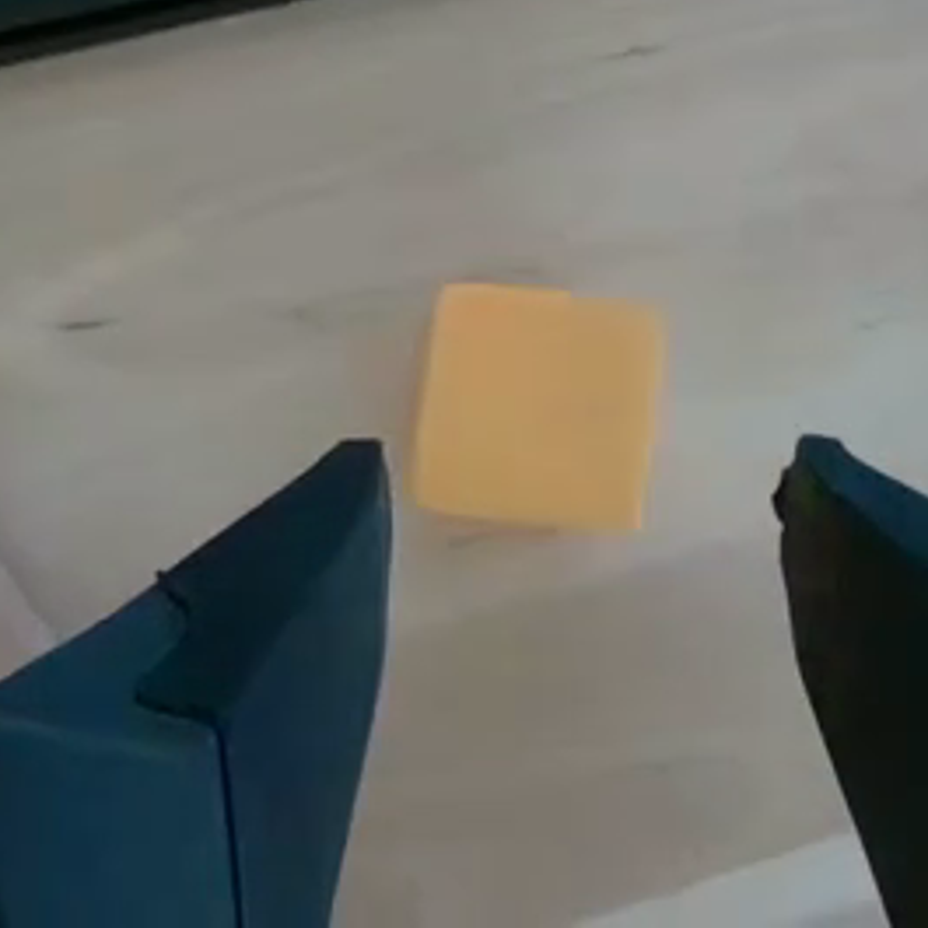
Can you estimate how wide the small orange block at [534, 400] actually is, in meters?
It measures about 0.031 m.

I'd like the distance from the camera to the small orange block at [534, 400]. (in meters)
Estimated at 0.148 m.

